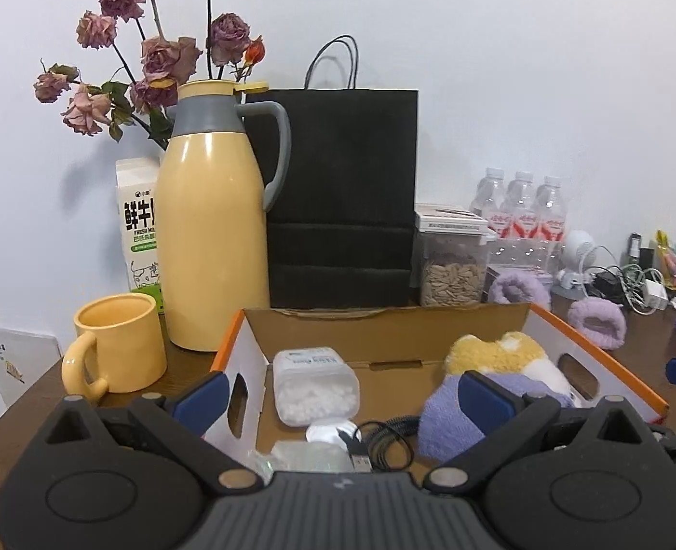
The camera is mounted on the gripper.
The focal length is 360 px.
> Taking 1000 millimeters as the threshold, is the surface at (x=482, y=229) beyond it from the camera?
nope
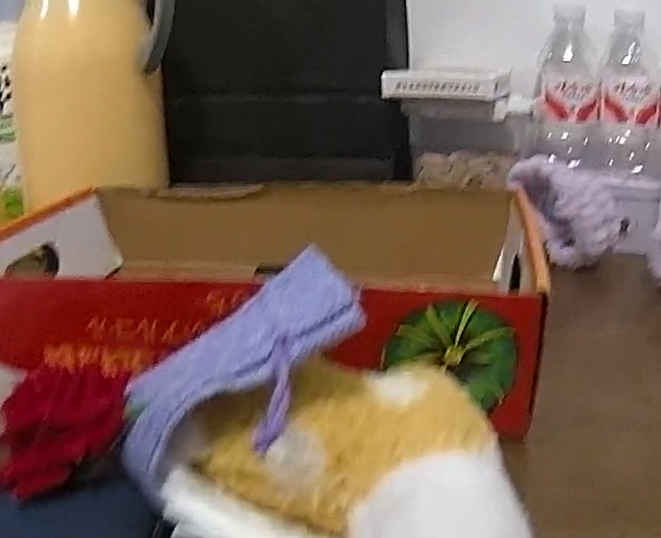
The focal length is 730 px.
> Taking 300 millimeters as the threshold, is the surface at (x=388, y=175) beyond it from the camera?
yep
